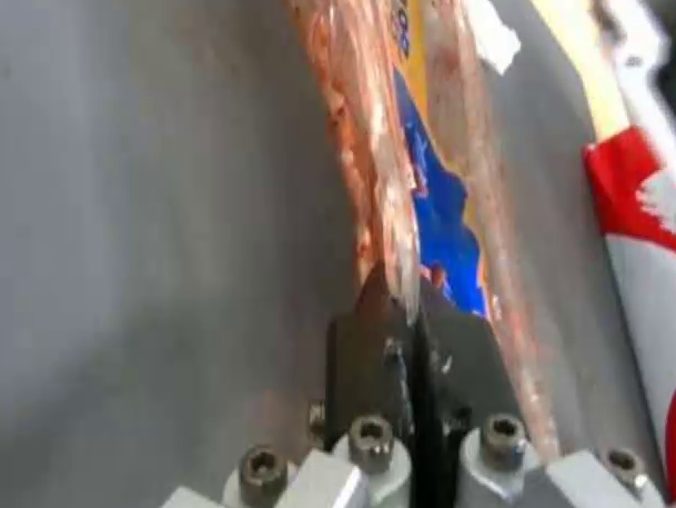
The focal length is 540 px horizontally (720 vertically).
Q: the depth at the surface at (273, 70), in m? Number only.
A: 0.170
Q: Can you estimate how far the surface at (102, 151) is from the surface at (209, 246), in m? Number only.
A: 0.028
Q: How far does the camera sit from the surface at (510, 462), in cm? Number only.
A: 9.1
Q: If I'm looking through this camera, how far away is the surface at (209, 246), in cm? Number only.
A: 13.3
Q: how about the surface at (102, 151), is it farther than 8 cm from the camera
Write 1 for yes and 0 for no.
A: 1
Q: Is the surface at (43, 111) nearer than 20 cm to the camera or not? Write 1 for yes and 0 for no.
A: 1
